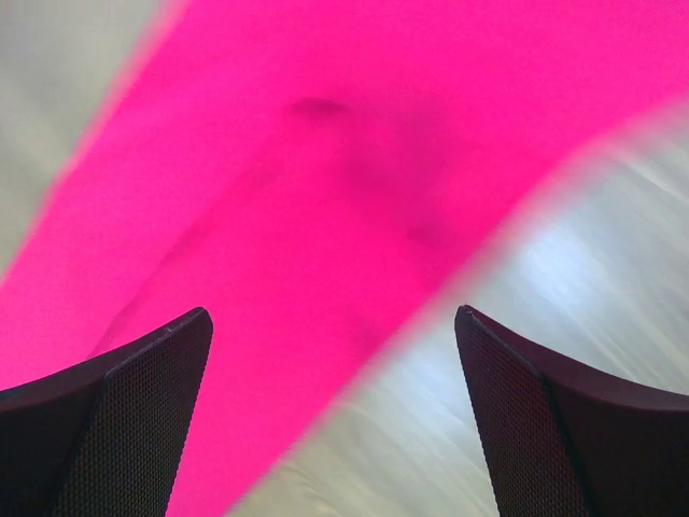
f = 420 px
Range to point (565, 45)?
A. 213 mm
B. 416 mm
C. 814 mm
A
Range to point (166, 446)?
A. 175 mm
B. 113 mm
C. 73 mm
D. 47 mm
B
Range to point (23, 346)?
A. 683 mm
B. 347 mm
B
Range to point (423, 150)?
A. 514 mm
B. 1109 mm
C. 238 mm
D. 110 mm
C
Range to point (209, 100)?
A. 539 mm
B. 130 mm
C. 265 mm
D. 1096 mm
C
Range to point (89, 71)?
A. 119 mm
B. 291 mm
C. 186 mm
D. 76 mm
B
